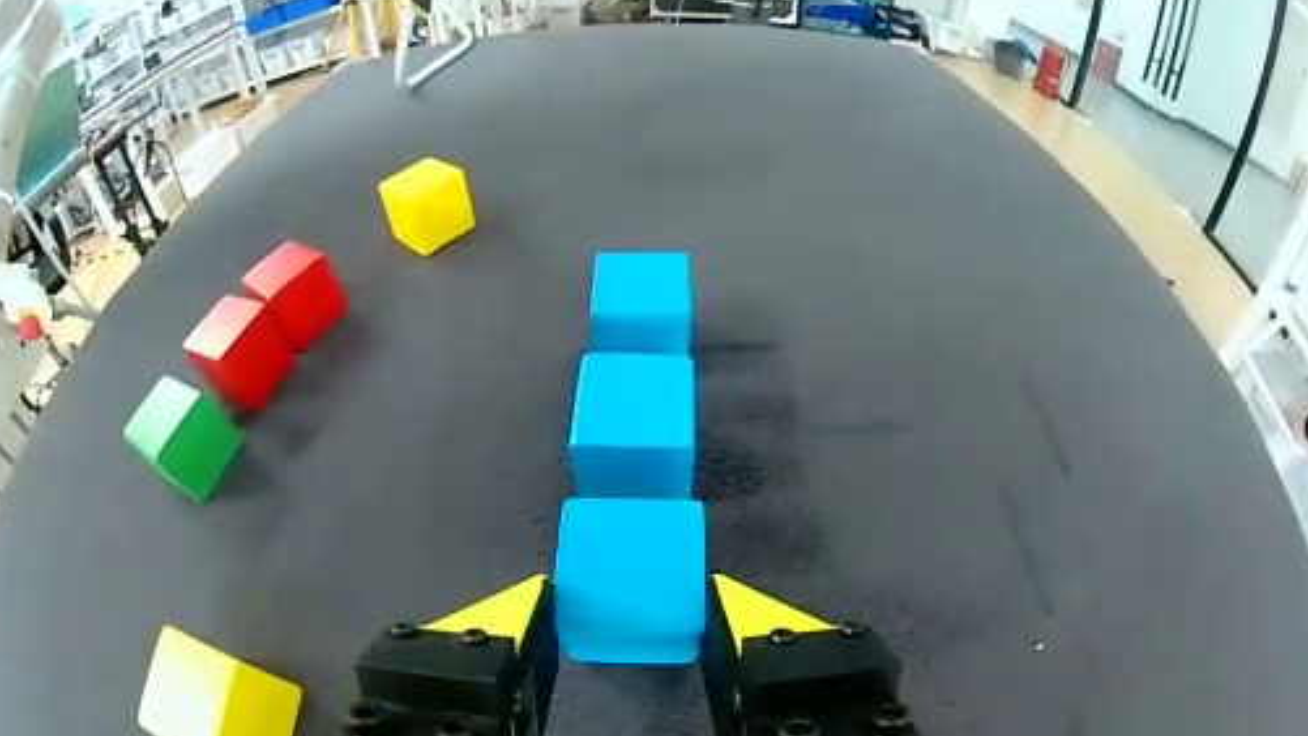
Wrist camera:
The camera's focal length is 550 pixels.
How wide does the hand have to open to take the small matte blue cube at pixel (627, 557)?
30 millimetres
